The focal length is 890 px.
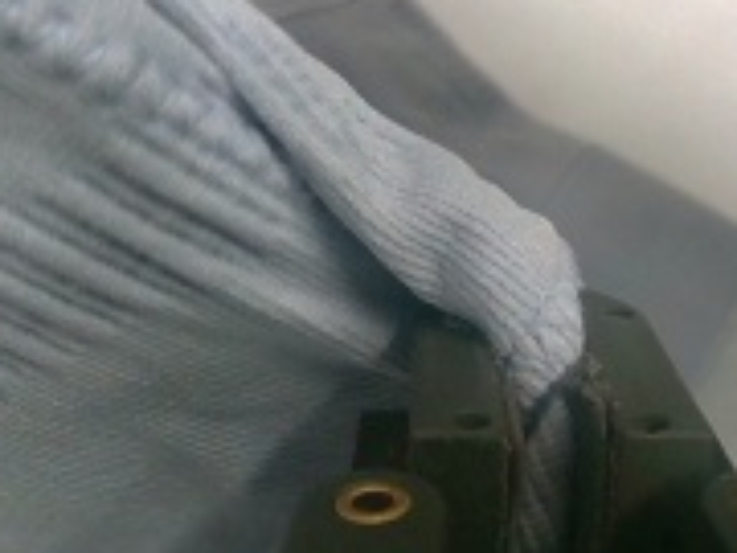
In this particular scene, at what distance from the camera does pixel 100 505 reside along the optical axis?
7.20 inches

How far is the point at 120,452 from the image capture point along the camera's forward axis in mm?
179

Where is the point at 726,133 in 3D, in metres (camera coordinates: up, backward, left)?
(0.044, -0.268, -0.110)

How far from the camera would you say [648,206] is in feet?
0.810

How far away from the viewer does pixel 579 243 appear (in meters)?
0.234

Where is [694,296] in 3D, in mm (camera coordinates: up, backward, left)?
(-6, -232, -87)

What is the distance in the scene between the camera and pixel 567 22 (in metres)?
0.287

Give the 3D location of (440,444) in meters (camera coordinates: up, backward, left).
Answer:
(-0.015, -0.078, -0.006)

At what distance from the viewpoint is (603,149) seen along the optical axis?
0.258m

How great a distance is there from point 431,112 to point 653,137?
7.0cm

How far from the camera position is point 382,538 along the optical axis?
0.066 metres

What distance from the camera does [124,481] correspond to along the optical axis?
181 mm

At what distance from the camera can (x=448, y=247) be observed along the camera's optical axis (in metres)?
0.113
